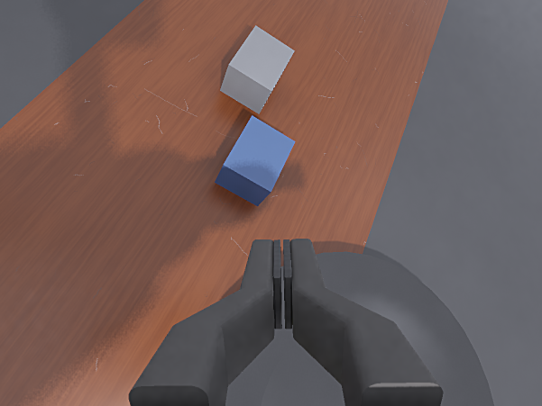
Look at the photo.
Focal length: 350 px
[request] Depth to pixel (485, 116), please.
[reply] The camera is 15.7 in from pixel (485, 116).
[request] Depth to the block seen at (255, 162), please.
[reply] The camera is 9.3 in from the block seen at (255, 162).
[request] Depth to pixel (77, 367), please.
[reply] The camera is 7.4 in from pixel (77, 367).
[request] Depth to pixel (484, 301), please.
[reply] The camera is 12.0 in from pixel (484, 301).
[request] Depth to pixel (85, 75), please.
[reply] The camera is 9.8 in from pixel (85, 75).
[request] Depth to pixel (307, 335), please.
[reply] The camera is 4.0 in from pixel (307, 335).
